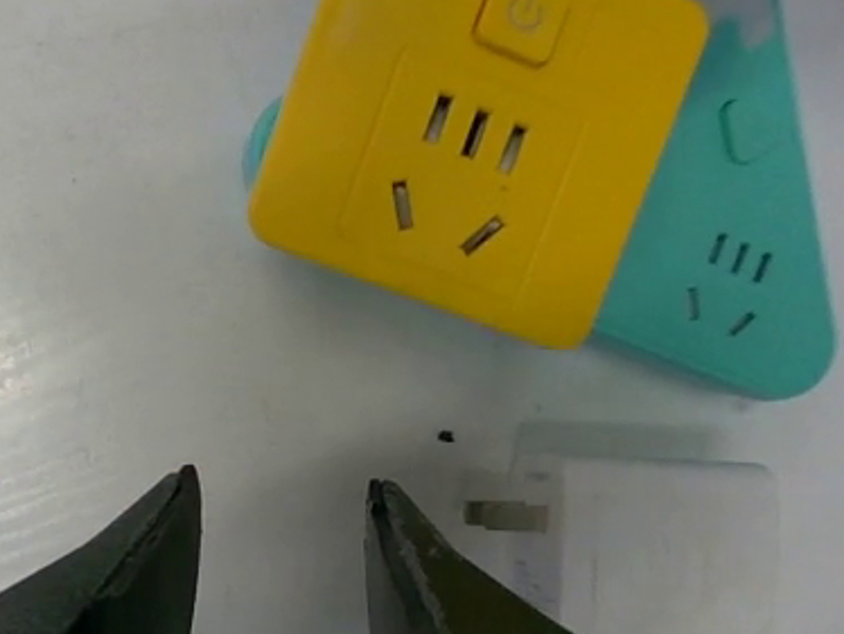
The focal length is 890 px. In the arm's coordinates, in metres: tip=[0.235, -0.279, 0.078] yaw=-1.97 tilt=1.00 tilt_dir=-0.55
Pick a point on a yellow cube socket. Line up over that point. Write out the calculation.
Yellow cube socket: pixel (493, 75)
Where the gripper would land: (232, 490)
Error right in the image ≈ 0.028 m
Error up in the image ≈ 0.065 m
Image right, in the arm's axes = (cos(yaw), sin(yaw)) = (cos(-1.97), sin(-1.97)) = (-0.389, -0.921)
Image up, in the arm's axes = (-sin(yaw), cos(yaw)) = (0.921, -0.389)
Move = error right · image right + error up · image up = 0.028 · (-0.389, -0.921) + 0.065 · (0.921, -0.389) = (0.049, -0.051) m
New position = tip + move = (0.235, -0.279) + (0.049, -0.051) = (0.284, -0.330) m
Length of the move = √(0.049² + (-0.051)²) = 0.071 m
Already lined up (within 0.02 m)? 0.071 ≥ 0.02, so no
